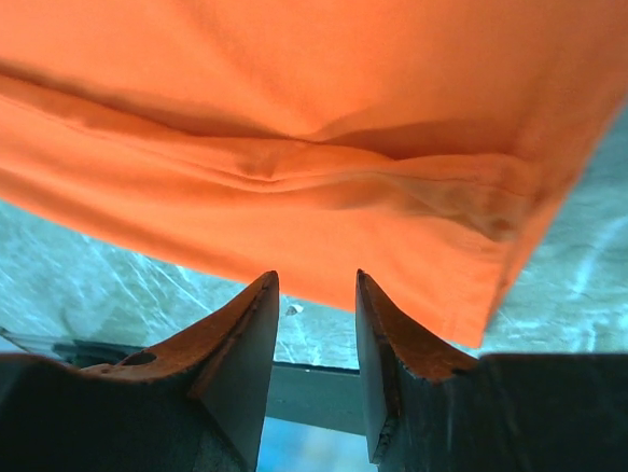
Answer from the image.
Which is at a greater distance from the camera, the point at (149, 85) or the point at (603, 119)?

the point at (149, 85)

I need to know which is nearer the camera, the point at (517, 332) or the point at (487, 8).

the point at (487, 8)

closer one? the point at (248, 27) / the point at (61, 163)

the point at (248, 27)

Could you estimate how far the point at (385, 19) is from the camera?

about 11.1 cm

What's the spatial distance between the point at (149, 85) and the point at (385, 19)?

about 9.7 cm

